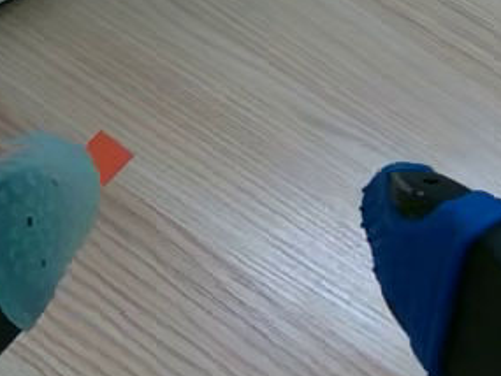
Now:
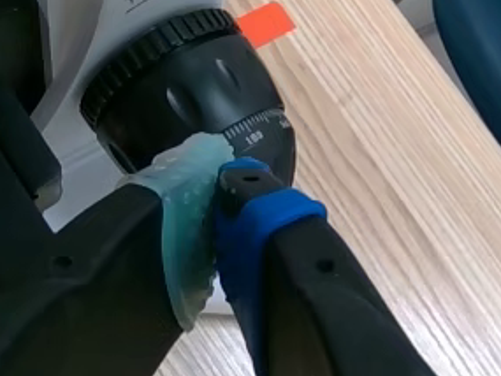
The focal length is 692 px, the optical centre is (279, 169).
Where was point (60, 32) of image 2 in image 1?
out of view
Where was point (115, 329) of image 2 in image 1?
on the gripper
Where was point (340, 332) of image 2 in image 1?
on the gripper
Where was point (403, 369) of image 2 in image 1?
on the gripper
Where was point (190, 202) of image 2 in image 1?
on the gripper
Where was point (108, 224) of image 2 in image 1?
on the gripper
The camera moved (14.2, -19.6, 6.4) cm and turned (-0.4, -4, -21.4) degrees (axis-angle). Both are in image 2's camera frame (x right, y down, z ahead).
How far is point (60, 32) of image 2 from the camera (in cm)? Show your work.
Same point in image 1: out of view, so can't triangulate
Depth by eye ~ 17.8 cm
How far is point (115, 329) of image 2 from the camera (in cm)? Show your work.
Same point in image 1: it moves with the camera, so can't triangulate
Depth by eye ~ 9.6 cm
